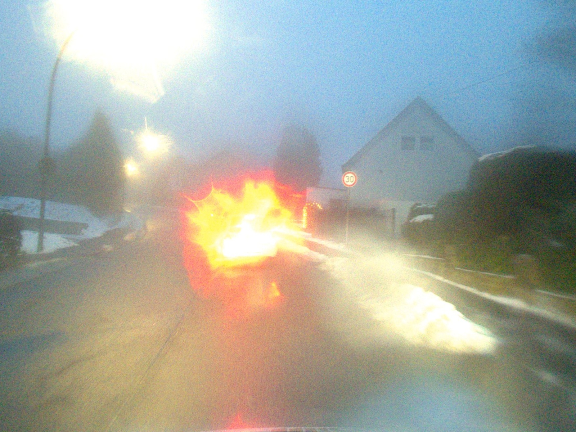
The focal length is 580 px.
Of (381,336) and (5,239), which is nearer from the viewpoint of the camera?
(381,336)

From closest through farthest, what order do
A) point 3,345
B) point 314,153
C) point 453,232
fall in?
1. point 3,345
2. point 453,232
3. point 314,153

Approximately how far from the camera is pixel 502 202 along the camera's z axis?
10.2 metres

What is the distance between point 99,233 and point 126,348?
2340cm

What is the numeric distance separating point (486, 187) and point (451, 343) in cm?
499

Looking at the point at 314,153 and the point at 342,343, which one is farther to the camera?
the point at 314,153

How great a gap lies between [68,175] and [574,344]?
3329 centimetres

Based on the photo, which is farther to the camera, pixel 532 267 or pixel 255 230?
pixel 255 230

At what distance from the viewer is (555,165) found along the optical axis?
31.3 feet

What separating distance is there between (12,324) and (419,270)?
31.7ft

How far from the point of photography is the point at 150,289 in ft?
37.5

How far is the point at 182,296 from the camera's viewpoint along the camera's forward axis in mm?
10513

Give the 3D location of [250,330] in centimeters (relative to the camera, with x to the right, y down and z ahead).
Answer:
(-49, 142, 761)

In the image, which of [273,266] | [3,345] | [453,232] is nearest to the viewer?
[3,345]

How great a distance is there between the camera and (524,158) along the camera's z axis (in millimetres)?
9688

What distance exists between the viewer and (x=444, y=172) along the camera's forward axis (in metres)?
38.8

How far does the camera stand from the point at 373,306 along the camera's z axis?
9.60 metres

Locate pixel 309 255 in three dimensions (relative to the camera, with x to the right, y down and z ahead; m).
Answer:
(0.72, 1.25, 19.46)

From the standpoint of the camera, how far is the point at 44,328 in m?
7.74

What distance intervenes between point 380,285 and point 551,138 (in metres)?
3.71

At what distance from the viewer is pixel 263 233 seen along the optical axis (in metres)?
16.1

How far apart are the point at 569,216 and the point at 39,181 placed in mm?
33656

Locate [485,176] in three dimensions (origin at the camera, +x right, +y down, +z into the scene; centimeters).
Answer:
(373, -70, 1096)
